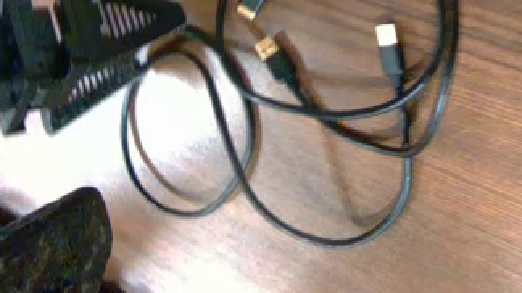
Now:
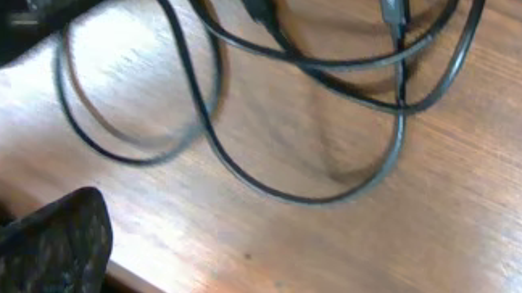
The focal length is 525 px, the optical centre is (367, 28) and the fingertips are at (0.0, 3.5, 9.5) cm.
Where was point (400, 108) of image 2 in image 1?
[404, 151]
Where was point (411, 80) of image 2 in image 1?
[413, 125]
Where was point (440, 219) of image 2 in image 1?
[453, 258]
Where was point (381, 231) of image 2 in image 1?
[400, 271]
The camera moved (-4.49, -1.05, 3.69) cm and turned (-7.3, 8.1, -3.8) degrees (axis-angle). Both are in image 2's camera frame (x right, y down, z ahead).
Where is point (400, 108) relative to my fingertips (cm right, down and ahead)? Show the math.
In image 1: (404, 151)
Lens distortion: small
Corrected for the turn = (404, 151) rotated by (7.3, -8.1, 3.8) degrees = (324, 82)
Disparity in x = 324 - 400 = -76 px
Pixels from centre = 324 - 367 = -43 px
Depth = (focal length * move right - pixels from centre * move ahead) / disparity = (525 * (-4.49) - (-43) * 3.69) / (-76) = (-2357.25 - (-158.67)) / (-76) = -2198.58 / (-76) = 28.9 cm
Right of the camera = (x - centre x) * depth / focal length = (400 - 367) * 28.9 / 525 = 1.8 cm
Down from the camera = (y - centre y) * depth / focal length = (108 - 28) * 28.9 / 525 = 4.4 cm
From the fingertips = (right, down, depth) - fingertips = (1.8, 4.4, 28.9) - (0.0, 3.5, 9.5) = (1.8, 0.9, 19.4) cm
Would the fingertips close on that exact spot? no
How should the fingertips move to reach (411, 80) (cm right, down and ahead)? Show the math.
In image 1: (413, 125)
Lens distortion: small
Corrected for the turn = (413, 125) rotated by (7.3, -8.1, 3.8) degrees = (334, 57)
Disparity in x = 334 - 411 = -77 px
Pixels from centre = 334 - 367 = -33 px
Depth = (focal length * move right - pixels from centre * move ahead) / disparity = (525 * (-4.49) - (-33) * 3.69) / (-77) = (-2357.25 - (-121.77)) / (-77) = -2235.48 / (-77) = 29.0 cm
Right of the camera = (x - centre x) * depth / focal length = (411 - 367) * 29.0 / 525 = 2.4 cm
Down from the camera = (y - centre y) * depth / focal length = (80 - 28) * 29.0 / 525 = 2.9 cm
From the fingertips = (right, down, depth) - fingertips = (2.4, 2.9, 29.0) - (0.0, 3.5, 9.5) = (2.4, -0.6, 19.5) cm
Would the fingertips close on that exact spot? no
